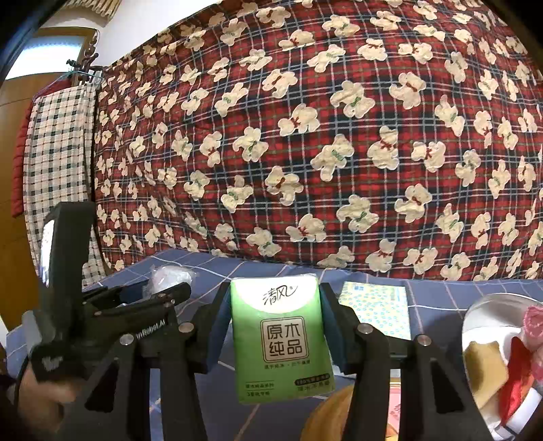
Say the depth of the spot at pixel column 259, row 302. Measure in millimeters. Estimated at 101 millimeters.
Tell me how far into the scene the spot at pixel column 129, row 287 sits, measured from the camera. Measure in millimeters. Roughly 179 millimeters from the viewpoint.
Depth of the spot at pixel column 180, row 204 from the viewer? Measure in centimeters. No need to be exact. Depth: 49 centimeters.
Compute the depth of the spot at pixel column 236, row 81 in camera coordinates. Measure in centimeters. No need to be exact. About 35 centimeters.
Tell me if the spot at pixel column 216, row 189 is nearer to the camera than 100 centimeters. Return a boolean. true
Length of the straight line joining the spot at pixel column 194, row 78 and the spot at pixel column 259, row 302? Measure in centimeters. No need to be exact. Around 55 centimeters, point to point.
